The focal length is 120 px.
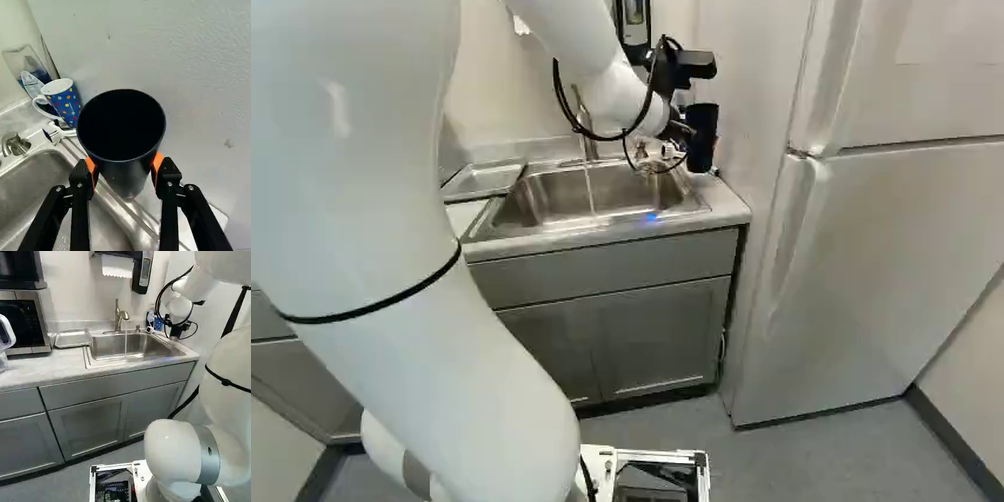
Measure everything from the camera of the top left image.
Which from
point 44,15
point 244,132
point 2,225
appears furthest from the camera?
point 2,225

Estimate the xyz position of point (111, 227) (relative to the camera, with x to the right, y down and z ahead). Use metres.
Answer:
(-0.044, 0.314, 0.369)

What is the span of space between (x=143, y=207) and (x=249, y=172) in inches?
7.31

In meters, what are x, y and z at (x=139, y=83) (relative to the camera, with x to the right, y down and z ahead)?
(0.022, -0.067, 0.201)

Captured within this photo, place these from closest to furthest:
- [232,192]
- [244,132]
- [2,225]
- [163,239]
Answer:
[163,239]
[244,132]
[232,192]
[2,225]

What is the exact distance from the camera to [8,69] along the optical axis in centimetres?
36.7

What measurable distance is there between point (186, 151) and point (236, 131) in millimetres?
83

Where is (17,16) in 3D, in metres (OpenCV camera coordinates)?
(-0.294, -0.296, 0.330)

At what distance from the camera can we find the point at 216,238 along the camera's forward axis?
0.255 ft

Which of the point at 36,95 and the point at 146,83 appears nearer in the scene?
the point at 146,83

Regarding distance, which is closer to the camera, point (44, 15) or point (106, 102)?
point (106, 102)

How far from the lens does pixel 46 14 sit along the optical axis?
0.272 metres

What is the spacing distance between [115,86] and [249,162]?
0.759 feet

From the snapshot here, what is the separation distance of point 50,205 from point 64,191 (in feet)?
0.060

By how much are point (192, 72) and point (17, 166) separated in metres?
0.474

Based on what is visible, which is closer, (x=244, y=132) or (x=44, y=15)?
(x=244, y=132)

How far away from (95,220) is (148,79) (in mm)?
457

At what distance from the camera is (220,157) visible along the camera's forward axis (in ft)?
0.565

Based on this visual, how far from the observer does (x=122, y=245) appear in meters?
0.338

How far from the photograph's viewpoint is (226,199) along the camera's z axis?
8.17 inches

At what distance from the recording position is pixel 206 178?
213 millimetres

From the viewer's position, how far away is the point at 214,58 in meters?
0.120

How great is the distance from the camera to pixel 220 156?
171 millimetres
